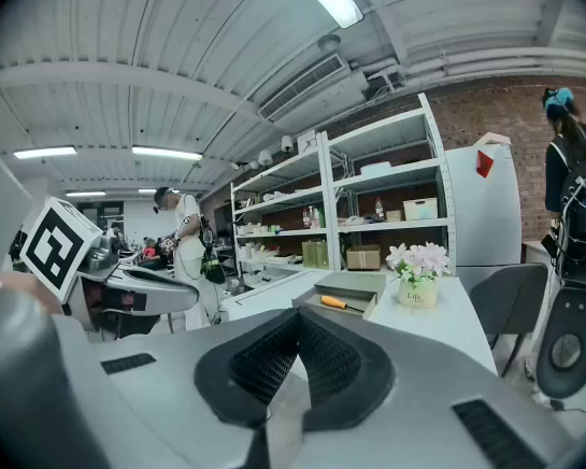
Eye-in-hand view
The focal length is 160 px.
Point column 161, row 159 appears at a camera distance of 10 feet.
Point column 411, row 153 sits 5 feet from the camera.
From where the picture was taken, point column 325, row 144 is about 5 feet away.
Measured from the camera, point column 272, row 252 is 8 feet away.
The range from the camera to point column 288, row 113 is 6 feet.
The distance separating point column 411, row 153 and the screwdriver @ column 336, row 302 is roughly 6 feet.
In the depth comparison of point column 352, row 155 and the screwdriver @ column 336, row 302, the closer one is the screwdriver @ column 336, row 302.
Looking through the camera, point column 362, row 165 is about 6 feet away.
